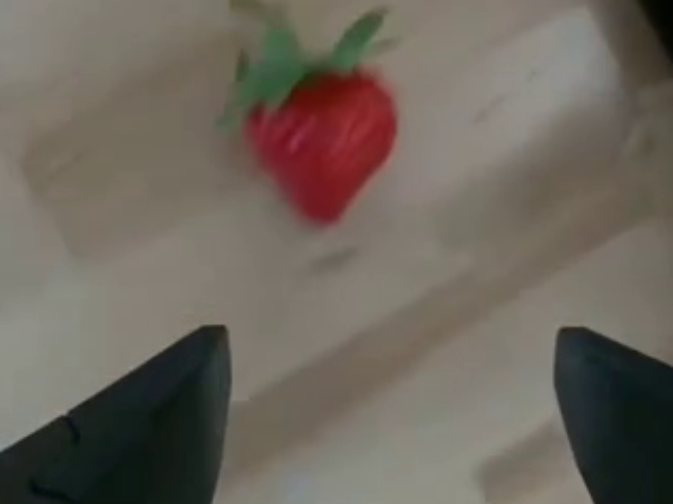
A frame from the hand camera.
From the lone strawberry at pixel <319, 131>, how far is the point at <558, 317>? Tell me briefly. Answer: Estimated: 7.7 centimetres.
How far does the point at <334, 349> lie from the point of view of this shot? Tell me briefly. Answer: It's roughly 16.5 centimetres from the lens.
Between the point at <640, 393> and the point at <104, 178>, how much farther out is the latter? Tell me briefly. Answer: The point at <104, 178> is farther by 7.6 centimetres.
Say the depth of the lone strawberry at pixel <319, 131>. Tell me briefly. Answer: Roughly 14.0 centimetres.
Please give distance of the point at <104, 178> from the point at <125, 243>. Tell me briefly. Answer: About 1.6 centimetres apart.
